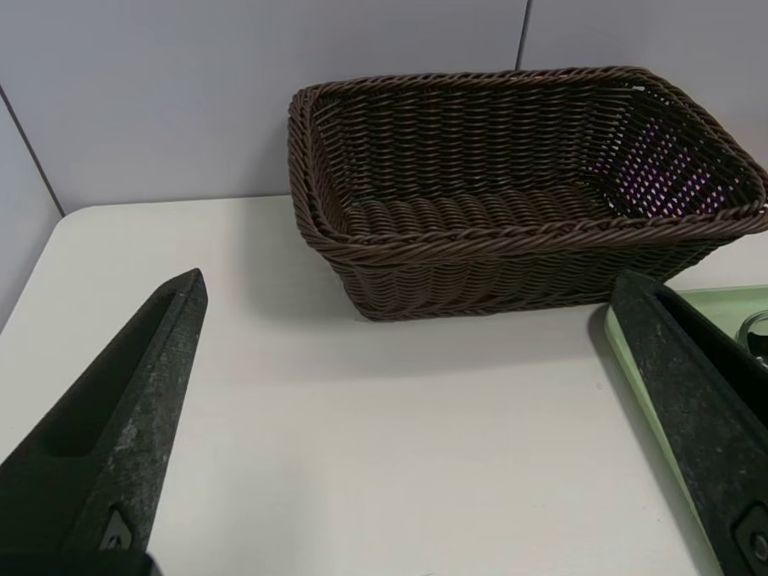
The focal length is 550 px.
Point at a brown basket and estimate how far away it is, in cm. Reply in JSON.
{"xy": [526, 187], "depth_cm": 48.6}
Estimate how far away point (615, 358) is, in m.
0.368
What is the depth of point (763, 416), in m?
0.079
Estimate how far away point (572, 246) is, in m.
0.308
